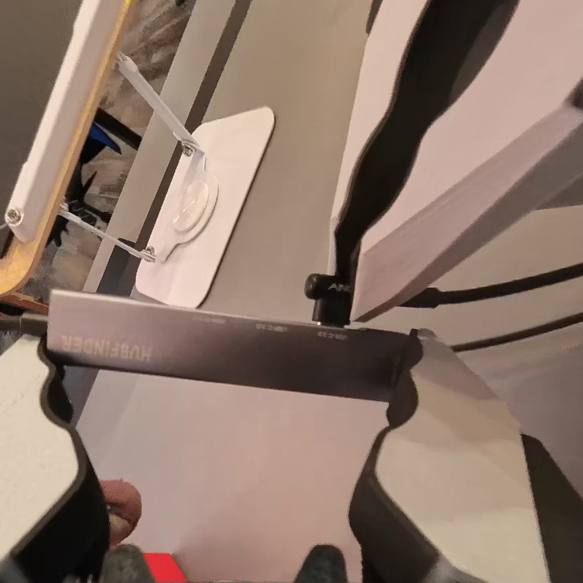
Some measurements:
Which would the camera see as farther away: the spot at [485, 150] or the spot at [98, 18]?
Answer:
the spot at [98, 18]
How far back from the lens is the spot at [47, 397]? A rough figure will do. Write numbers in words.
Answer:
eight centimetres
Identify the one closer to the camera: the spot at [398, 488] or the spot at [419, 121].
Answer:
the spot at [398, 488]
